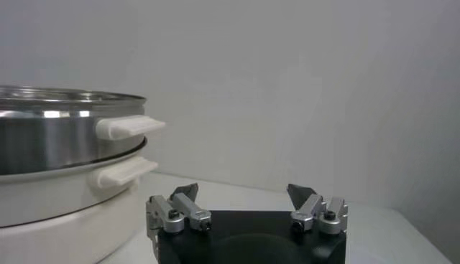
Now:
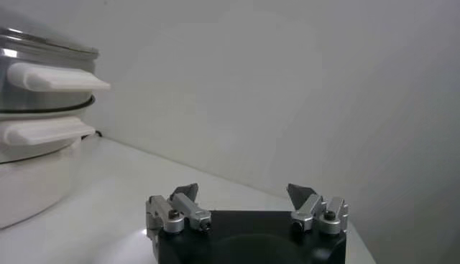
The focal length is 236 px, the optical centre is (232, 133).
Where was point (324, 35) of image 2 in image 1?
[334, 41]
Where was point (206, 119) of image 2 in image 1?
[238, 137]
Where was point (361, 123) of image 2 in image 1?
[385, 114]
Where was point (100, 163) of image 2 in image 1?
[151, 194]
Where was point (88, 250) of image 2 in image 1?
out of view
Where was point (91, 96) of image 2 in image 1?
[144, 136]
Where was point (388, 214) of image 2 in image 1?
[432, 197]
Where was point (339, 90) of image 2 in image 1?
[358, 88]
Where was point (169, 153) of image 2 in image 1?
[208, 175]
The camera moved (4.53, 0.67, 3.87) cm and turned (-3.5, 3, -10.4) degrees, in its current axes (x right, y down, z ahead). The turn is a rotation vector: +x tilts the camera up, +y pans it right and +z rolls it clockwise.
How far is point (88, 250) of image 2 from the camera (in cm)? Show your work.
In image 1: out of view, so can't triangulate
Depth by eye ≈ 28.6 cm
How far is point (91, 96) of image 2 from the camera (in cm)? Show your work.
In image 1: (144, 136)
Lens distortion: small
Without the rotation = (144, 136) rotated by (3.5, -3, 10.4) degrees = (132, 104)
Disparity in x = 132 − 91 = 41 px
Pixels from centre = 132 − 232 = -100 px
Depth = (focal length × move right − pixels from centre × move ahead) ÷ disparity = (236 × 4.53 − (-100) × 3.87) ÷ 41 = (1069.08 − (-387)) ÷ 41 = 1456.08 ÷ 41 = 35.5 cm
